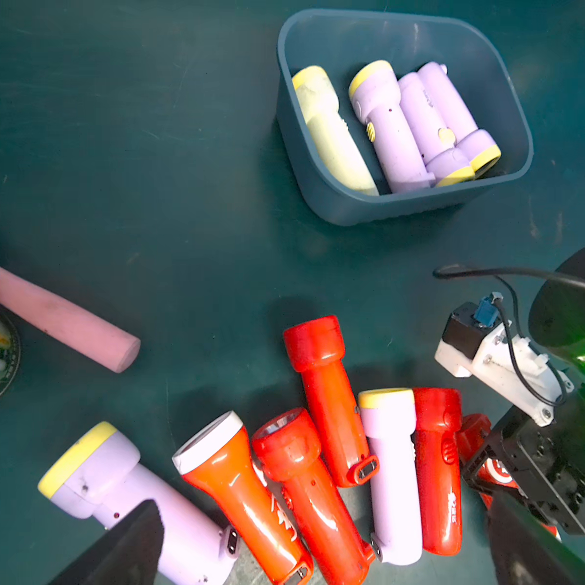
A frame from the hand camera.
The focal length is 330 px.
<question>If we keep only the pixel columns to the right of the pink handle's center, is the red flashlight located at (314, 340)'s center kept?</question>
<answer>yes</answer>
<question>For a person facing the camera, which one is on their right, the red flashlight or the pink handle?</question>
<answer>the pink handle</answer>
